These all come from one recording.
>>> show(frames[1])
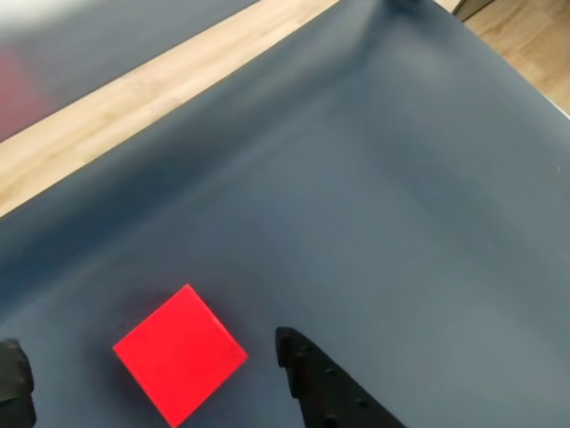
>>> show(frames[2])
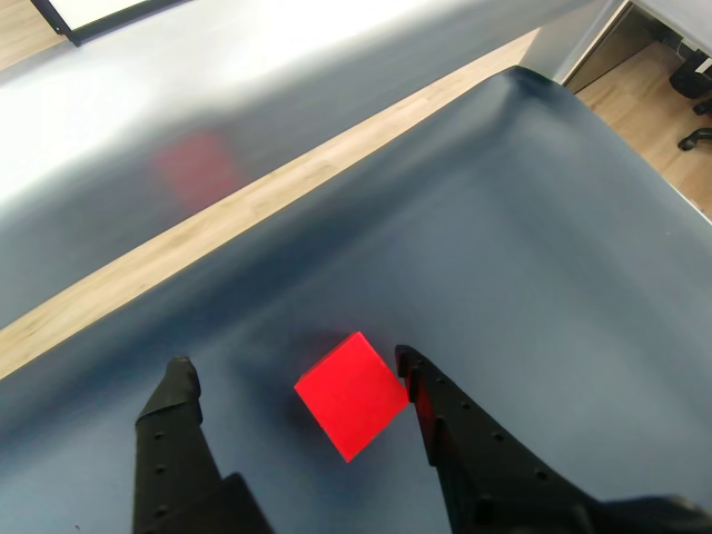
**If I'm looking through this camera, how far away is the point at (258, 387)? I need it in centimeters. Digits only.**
19.1

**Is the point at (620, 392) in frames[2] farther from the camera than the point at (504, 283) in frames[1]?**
No

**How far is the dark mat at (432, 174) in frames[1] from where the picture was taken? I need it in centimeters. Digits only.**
25.7

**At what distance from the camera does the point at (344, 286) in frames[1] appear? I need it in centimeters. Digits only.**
23.2

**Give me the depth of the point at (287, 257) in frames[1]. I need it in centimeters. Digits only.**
23.3

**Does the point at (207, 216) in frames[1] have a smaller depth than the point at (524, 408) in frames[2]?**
No

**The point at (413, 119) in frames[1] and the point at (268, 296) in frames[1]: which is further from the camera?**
point at (413, 119) in frames[1]

